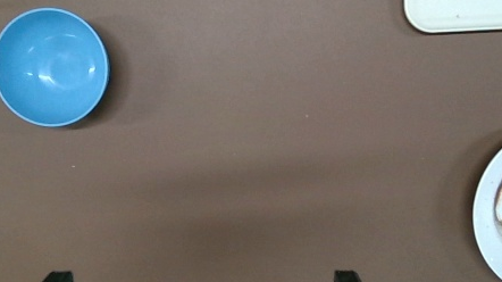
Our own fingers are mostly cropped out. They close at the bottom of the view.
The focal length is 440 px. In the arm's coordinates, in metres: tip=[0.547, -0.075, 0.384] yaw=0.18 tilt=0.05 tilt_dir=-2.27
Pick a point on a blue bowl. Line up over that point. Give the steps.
Blue bowl: pixel (51, 68)
Spot straight below the gripper: (237, 126)
Offset right in the picture ≈ -0.227 m
Offset up in the picture ≈ 0.077 m
Picture right, in the arm's axes = (cos(yaw), sin(yaw)) = (cos(0.18), sin(0.18)) = (0.984, 0.179)
Picture up, in the arm's axes = (-sin(yaw), cos(yaw)) = (-0.179, 0.984)
Move = offset right * picture right + offset up * picture up = -0.227 * (0.984, 0.179) + 0.077 * (-0.179, 0.984) = (-0.237, 0.035) m
Goal = tip + move = (0.547, -0.075) + (-0.237, 0.035) = (0.310, -0.040) m
Length of the move = sqrt((-0.237)^2 + 0.035^2) = 0.240 m
Already lined up (within 0.02 m)? 0.240 >= 0.02, so no
